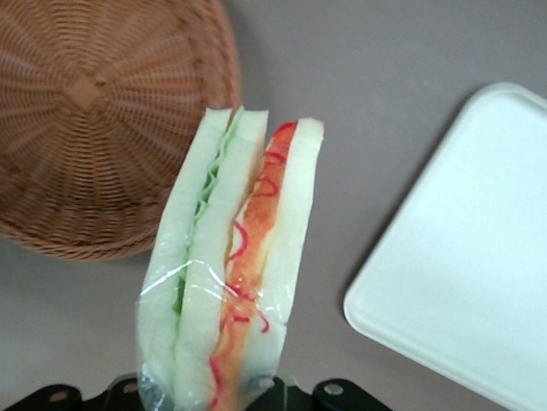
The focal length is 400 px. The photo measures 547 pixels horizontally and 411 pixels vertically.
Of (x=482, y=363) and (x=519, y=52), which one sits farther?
(x=482, y=363)

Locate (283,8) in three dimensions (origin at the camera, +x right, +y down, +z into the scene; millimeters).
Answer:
(8, -172, 359)

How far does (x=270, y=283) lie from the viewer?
0.380ft

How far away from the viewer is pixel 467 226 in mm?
391

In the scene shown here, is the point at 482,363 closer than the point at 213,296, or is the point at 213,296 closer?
the point at 213,296

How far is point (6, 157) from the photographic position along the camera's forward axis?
0.39 m

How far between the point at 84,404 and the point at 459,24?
385mm

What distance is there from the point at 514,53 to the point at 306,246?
0.25 metres

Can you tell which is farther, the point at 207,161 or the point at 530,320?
the point at 530,320

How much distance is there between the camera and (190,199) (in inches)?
5.13

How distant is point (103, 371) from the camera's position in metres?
0.46

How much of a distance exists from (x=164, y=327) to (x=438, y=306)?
0.37m

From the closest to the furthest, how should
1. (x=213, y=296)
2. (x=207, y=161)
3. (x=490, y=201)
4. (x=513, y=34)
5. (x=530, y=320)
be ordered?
(x=213, y=296)
(x=207, y=161)
(x=513, y=34)
(x=490, y=201)
(x=530, y=320)

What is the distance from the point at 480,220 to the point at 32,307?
490mm

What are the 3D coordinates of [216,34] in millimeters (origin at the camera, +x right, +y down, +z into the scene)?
(-44, -131, 312)

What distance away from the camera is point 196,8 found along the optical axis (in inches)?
12.25

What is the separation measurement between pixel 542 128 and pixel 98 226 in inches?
16.49

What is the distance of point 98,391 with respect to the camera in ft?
1.55

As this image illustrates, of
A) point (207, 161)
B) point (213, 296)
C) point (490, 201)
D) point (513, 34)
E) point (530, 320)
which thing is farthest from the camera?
point (530, 320)

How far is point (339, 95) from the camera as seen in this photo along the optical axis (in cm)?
37.4

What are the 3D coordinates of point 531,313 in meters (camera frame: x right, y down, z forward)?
(0.260, 0.109, 0.408)

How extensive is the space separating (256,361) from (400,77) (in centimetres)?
32.3

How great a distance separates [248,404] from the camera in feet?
0.35
